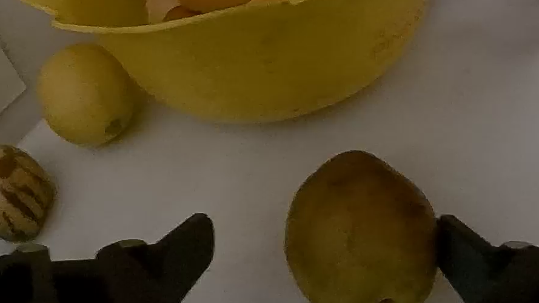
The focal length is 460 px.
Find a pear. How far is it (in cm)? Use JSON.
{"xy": [361, 238], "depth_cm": 12.7}
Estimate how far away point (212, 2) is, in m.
0.187
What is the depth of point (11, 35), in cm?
22.4
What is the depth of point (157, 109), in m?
0.247
